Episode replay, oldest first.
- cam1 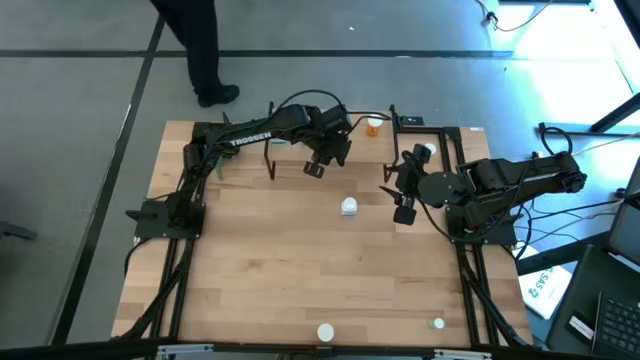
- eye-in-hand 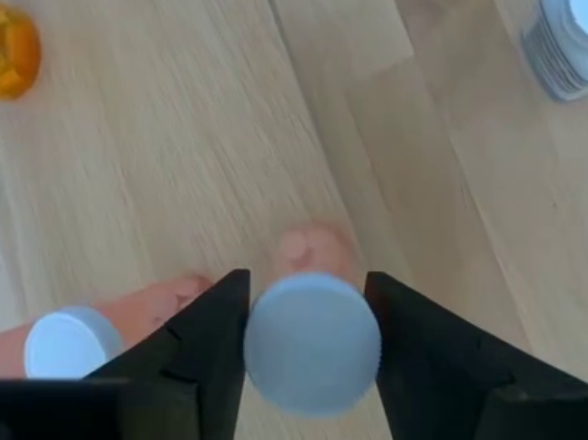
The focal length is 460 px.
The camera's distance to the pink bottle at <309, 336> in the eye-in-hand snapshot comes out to 9.1 centimetres.
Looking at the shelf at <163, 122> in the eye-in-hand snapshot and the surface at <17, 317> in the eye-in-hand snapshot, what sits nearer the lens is the shelf at <163, 122> in the eye-in-hand snapshot.
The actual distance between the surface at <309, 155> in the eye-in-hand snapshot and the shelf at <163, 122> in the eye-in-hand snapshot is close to 5.6 centimetres.
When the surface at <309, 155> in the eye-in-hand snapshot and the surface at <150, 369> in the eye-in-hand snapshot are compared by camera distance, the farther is the surface at <309, 155> in the eye-in-hand snapshot.
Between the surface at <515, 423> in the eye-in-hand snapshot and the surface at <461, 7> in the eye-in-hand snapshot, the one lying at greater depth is the surface at <461, 7> in the eye-in-hand snapshot.
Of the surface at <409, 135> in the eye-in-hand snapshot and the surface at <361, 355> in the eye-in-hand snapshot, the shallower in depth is the surface at <361, 355> in the eye-in-hand snapshot.
